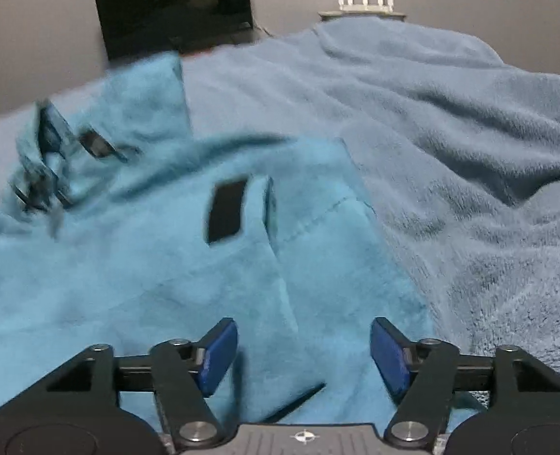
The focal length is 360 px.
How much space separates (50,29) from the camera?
174.4 centimetres

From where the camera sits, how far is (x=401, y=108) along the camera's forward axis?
39.7cm

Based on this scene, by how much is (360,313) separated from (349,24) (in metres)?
0.899

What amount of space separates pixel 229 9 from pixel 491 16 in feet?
5.519

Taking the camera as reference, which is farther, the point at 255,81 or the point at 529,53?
the point at 529,53

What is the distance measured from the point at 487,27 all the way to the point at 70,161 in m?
2.516

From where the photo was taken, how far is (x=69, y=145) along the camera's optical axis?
0.389 meters

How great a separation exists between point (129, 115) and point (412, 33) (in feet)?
2.045

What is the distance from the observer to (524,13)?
175.9cm

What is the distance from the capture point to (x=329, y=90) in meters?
0.526

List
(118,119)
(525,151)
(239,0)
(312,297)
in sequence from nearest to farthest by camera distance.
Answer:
(312,297)
(525,151)
(118,119)
(239,0)

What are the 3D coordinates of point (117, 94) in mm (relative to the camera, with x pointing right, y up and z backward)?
(-230, 187, -449)

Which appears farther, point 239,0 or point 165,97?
point 239,0

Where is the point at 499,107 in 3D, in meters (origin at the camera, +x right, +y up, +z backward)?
(0.230, 0.132, -0.320)

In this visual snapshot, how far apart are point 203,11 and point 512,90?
5.970 ft

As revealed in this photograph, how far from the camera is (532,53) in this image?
1.922m

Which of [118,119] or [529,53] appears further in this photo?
[529,53]

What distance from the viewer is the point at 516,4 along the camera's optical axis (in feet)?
5.686

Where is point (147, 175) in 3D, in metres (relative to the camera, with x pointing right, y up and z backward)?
(-0.131, 0.052, -0.338)

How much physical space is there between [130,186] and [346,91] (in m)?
0.331

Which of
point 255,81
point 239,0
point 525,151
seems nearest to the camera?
point 525,151

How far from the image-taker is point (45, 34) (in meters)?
1.759

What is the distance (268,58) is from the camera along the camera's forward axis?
2.647ft
